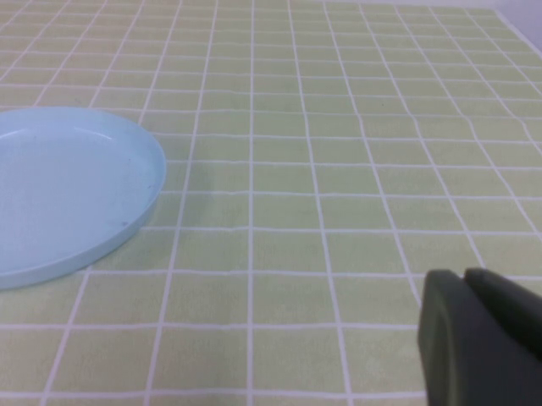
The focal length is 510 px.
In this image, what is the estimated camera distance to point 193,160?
0.42 m

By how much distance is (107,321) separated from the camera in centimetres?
29.1

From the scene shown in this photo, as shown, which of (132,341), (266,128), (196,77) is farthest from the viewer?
(196,77)

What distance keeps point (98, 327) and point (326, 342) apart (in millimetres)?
127

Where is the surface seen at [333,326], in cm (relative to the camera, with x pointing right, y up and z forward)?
(3.7, -6.5, 29.7)

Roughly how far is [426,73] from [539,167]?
0.19m

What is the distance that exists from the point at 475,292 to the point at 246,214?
10.84 inches

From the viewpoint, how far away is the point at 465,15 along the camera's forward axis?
73.9cm

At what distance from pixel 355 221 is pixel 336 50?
0.32 meters

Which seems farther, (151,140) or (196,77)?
(196,77)

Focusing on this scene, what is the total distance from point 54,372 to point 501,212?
0.32 meters

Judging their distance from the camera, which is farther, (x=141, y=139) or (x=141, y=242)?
(x=141, y=139)

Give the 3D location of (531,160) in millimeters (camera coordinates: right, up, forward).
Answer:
(228, 47, 450)

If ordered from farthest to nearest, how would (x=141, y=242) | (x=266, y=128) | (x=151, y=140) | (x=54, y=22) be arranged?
(x=54, y=22) > (x=266, y=128) > (x=151, y=140) > (x=141, y=242)

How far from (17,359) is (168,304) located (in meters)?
0.08

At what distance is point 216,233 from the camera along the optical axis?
35.4 cm

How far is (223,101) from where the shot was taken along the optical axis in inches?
19.69

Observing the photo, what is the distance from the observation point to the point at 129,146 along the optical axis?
41.5cm

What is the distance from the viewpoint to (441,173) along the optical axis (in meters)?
0.43

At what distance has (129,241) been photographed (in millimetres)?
342

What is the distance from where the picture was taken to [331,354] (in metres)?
0.28

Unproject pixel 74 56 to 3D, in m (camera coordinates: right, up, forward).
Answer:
(-0.209, 0.169, 0.554)
